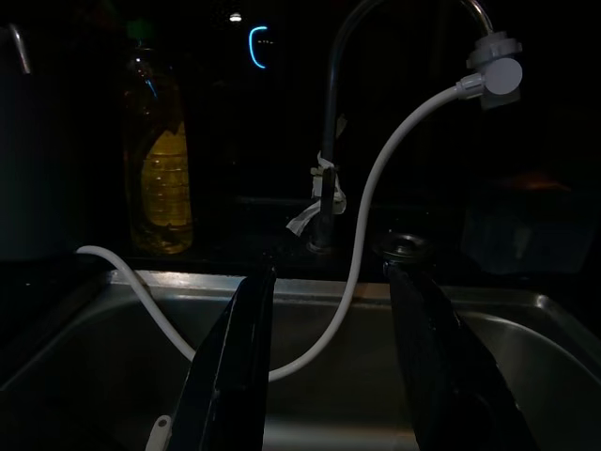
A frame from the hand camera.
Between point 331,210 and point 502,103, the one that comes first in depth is point 502,103.
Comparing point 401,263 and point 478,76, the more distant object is point 401,263.
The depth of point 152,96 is 42 cm.
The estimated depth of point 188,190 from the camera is 46 cm.
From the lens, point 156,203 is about 47 cm away.
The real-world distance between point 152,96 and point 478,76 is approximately 33 cm.
